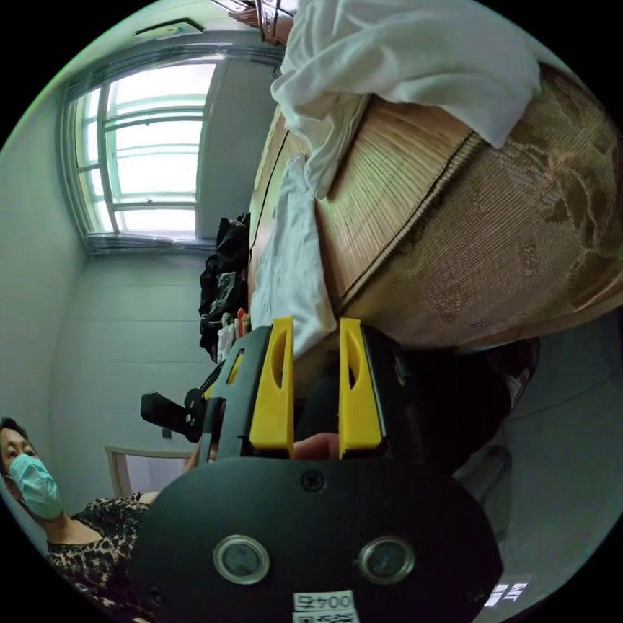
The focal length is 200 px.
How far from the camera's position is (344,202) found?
0.18 m

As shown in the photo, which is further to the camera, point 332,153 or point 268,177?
point 268,177

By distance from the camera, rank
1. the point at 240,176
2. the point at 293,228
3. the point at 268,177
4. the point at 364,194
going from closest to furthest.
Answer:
the point at 364,194, the point at 293,228, the point at 268,177, the point at 240,176

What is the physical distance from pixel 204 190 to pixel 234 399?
109.46 inches

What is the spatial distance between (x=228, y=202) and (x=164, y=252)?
1.35 m

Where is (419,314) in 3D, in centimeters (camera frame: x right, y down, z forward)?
(8.0, 0.1, 13.7)

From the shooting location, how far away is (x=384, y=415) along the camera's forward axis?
63 mm

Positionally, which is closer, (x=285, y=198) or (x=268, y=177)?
(x=285, y=198)

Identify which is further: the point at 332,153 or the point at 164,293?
the point at 164,293

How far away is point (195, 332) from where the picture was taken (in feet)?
7.55

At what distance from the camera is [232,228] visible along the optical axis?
1370 mm

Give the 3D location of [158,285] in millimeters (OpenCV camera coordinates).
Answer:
(-2166, -414, 2380)

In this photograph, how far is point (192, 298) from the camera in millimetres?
2493

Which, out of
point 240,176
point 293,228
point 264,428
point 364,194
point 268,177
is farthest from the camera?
point 240,176

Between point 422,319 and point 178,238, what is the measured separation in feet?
11.25

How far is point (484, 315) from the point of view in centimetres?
11.2

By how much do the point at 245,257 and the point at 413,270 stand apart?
1296 millimetres

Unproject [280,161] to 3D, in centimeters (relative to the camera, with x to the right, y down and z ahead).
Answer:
(-11.1, -51.5, 58.7)

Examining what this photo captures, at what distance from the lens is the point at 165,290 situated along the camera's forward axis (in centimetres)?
238.9

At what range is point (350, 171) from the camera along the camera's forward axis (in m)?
0.17

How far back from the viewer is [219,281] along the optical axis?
1.25 meters

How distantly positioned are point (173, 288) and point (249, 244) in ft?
6.47

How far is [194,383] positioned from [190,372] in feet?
0.45
